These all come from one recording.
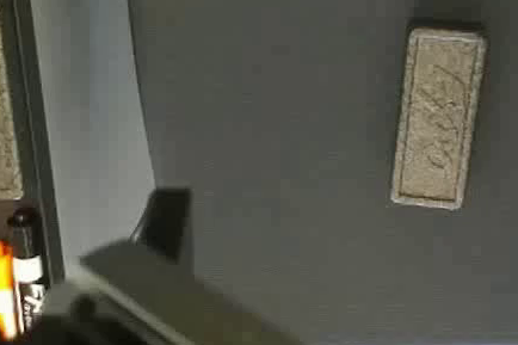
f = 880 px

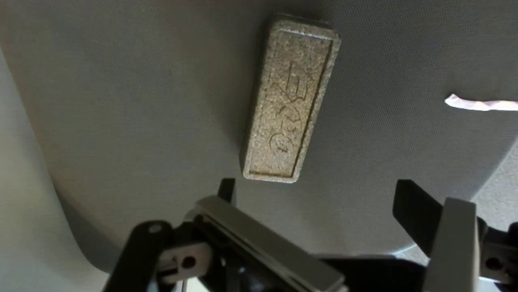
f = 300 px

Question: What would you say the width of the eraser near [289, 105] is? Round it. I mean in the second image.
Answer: 2 inches or so.

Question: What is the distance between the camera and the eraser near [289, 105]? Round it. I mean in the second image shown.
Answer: The eraser near [289, 105] sits about 9 inches away.

